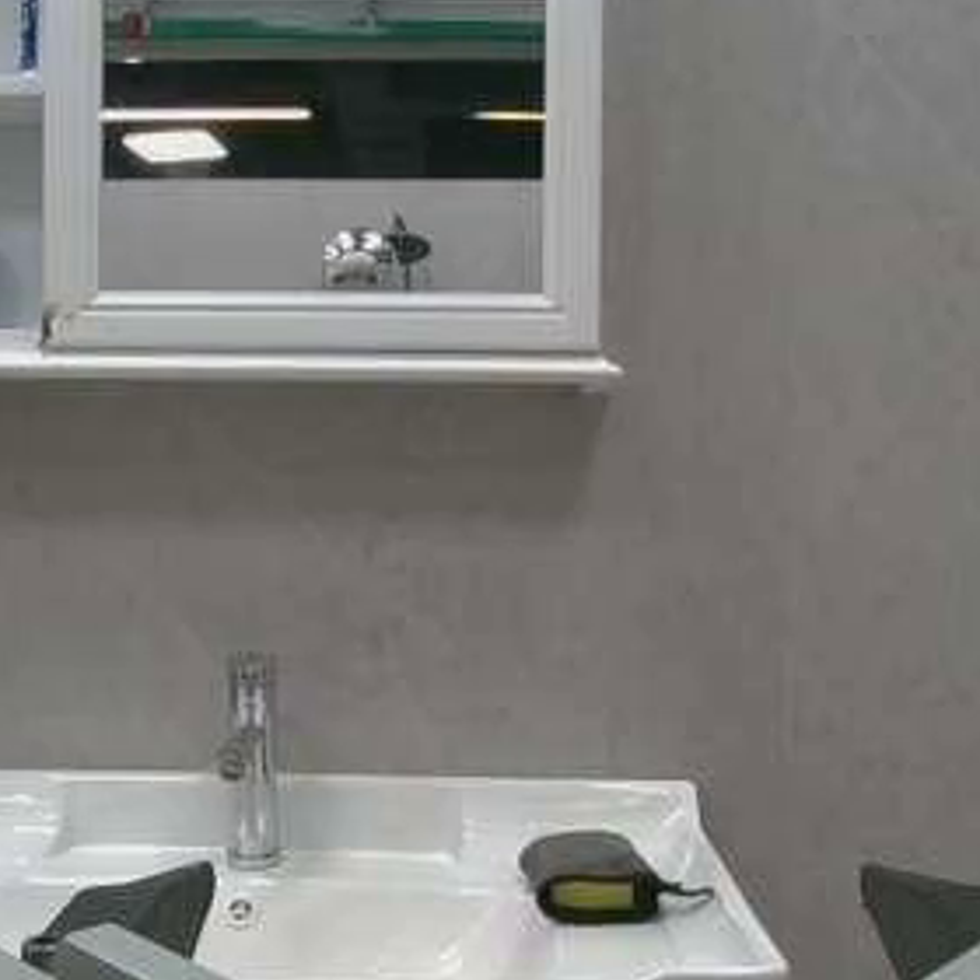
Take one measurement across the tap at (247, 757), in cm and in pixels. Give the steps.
Physical span ≈ 19.9 cm
Edges: (244, 652), (252, 869)
Apparent span = √((252 − 244)² + (869 − 652)²) = 217 px
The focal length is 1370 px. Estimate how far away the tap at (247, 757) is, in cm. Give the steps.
Distance = focal length × physical span / apparent span = 1370 × 19.9 / 217 = 125.6 cm
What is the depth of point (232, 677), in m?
1.22
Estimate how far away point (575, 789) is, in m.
1.29
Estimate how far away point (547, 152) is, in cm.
117.5
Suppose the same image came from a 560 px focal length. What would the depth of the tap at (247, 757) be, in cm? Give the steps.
Distance = focal length × physical span / apparent span = 560 × 19.9 / 217 = 51.4 cm
